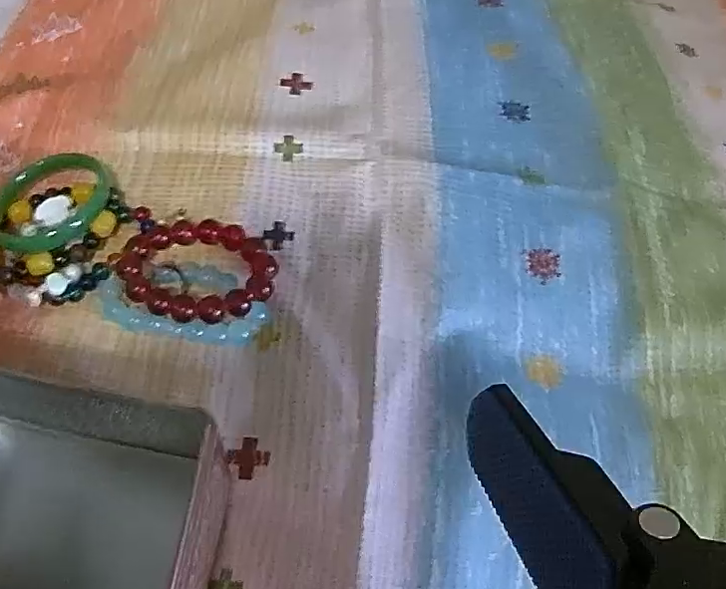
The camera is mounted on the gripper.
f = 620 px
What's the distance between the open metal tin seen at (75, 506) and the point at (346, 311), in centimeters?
15.4 cm

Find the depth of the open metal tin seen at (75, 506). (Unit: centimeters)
23.2 cm

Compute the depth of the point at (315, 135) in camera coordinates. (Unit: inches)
13.7 in

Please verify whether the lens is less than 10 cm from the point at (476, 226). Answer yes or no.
no

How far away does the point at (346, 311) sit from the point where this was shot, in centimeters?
29.6 cm

